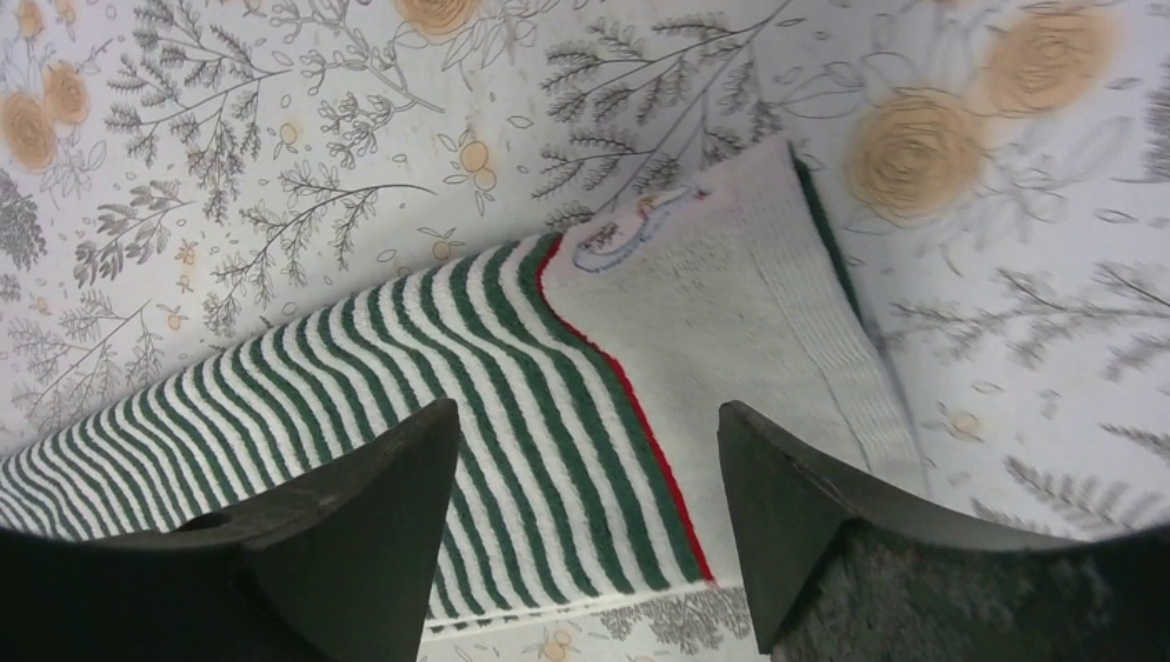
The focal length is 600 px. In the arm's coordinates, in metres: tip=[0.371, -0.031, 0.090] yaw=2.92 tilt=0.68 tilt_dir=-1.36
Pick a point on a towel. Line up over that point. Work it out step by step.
Towel: at (549, 334)
Spot straight below the gripper: (665, 322)
Gap right in the picture ≈ -0.041 m
Gap up in the picture ≈ -0.003 m
Picture right, in the arm's axes = (cos(yaw), sin(yaw)) = (cos(2.92), sin(2.92)) = (-0.976, 0.220)
Picture up, in the arm's axes = (-sin(yaw), cos(yaw)) = (-0.220, -0.976)
Move = gap right · picture right + gap up · picture up = -0.041 · (-0.976, 0.220) + (-0.003) · (-0.220, -0.976) = (0.041, -0.006) m
New position = tip + move = (0.371, -0.031) + (0.041, -0.006) = (0.412, -0.037) m
Length of the move = √(0.041² + (-0.006)²) = 0.041 m
Lined up to begin with (within 0.02 m)? 0.041 ≥ 0.02, so no
